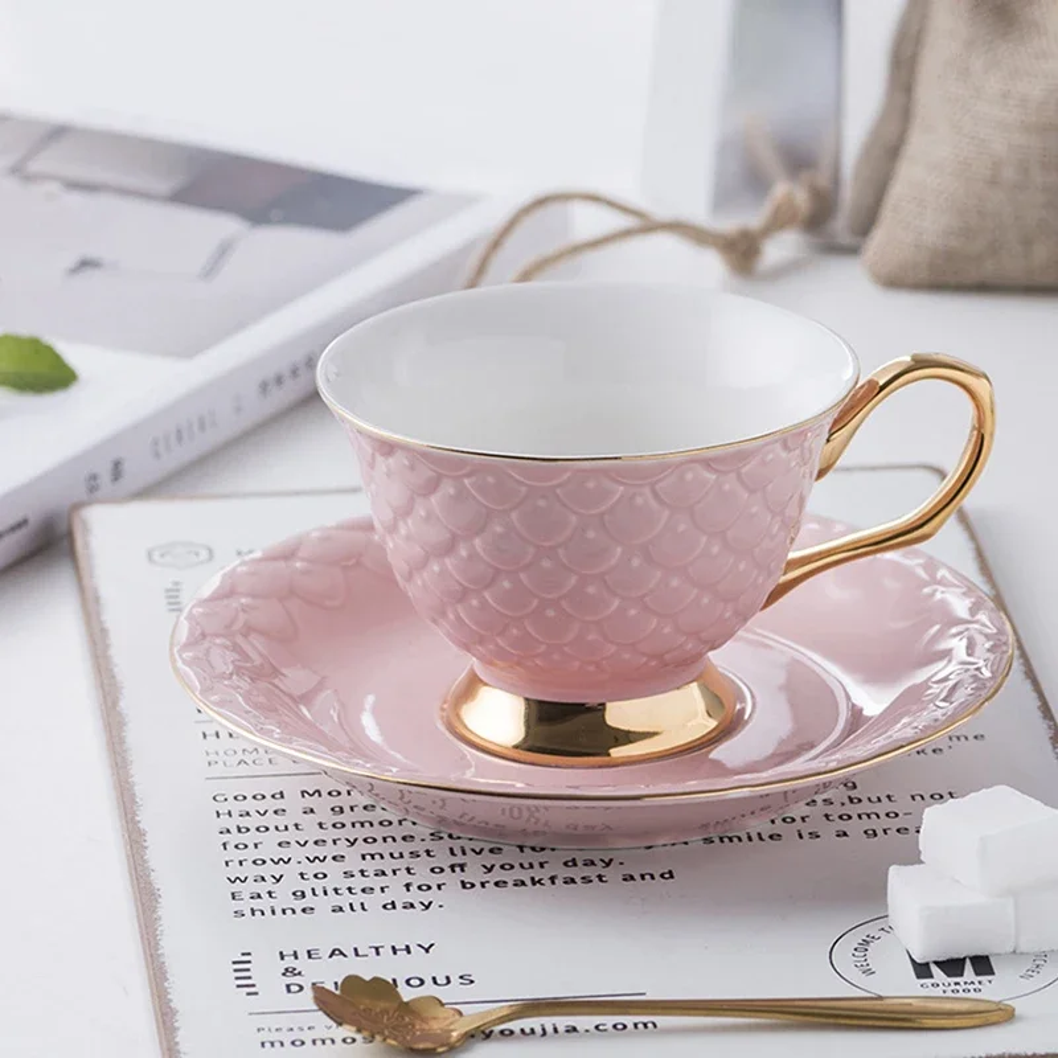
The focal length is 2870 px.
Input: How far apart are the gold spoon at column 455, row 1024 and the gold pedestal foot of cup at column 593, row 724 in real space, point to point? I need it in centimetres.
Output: Roughly 8.3 centimetres
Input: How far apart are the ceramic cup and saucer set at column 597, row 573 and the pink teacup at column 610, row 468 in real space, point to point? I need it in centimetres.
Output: Roughly 2.2 centimetres
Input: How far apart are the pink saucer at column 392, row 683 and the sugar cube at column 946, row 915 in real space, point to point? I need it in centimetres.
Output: Roughly 13.1 centimetres
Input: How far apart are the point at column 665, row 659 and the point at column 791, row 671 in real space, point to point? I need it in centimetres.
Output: Roughly 4.8 centimetres
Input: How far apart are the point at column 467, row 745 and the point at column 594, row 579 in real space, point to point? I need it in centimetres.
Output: Roughly 4.7 centimetres
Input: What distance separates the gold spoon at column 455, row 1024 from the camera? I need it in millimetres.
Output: Roughly 448 millimetres
